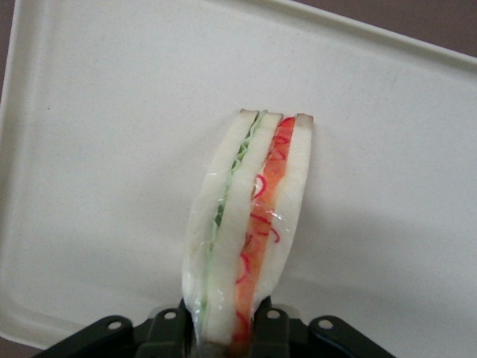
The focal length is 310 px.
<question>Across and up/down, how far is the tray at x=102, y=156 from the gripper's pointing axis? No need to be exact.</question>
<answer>left by 3 inches, up by 3 inches</answer>
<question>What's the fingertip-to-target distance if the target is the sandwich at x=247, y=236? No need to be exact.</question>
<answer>about 2 inches</answer>
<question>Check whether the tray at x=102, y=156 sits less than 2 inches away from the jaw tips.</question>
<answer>no</answer>
